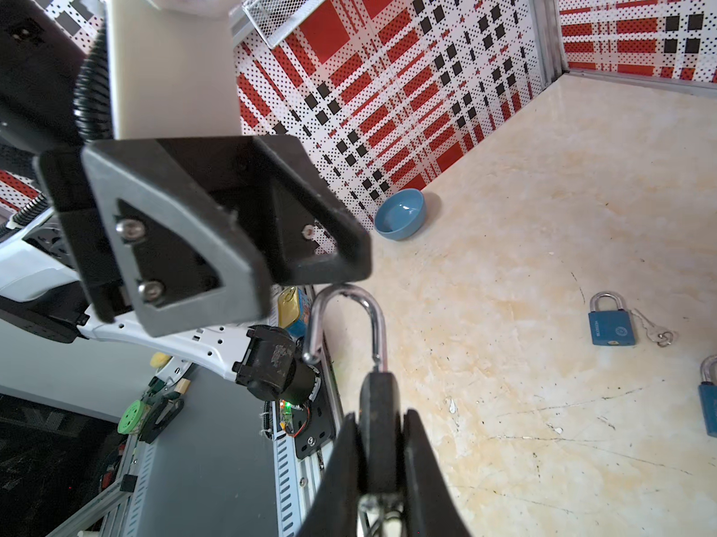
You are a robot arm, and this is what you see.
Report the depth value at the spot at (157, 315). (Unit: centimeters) 11.4cm
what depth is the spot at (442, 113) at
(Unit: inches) 26.3in
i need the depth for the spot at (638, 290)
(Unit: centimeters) 33.5cm
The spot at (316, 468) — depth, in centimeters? 44.9cm
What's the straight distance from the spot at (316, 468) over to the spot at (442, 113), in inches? 27.2in
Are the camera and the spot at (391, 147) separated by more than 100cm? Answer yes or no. no
